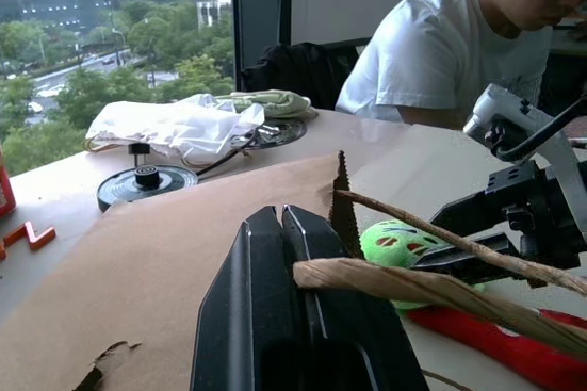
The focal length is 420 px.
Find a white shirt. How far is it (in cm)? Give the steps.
Location: (434, 54)
Endpoints: (368, 46), (550, 40)
Span in the image = sqrt((550 - 368)^2 + (46 - 40)^2) = 182 px
Physical span: about 38.5 cm
Depth = focal length * physical span / span in the image = 420 * 38.5 / 182 = 88.8 cm
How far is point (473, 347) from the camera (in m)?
0.269
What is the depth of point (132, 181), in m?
0.514
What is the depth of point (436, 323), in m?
0.281
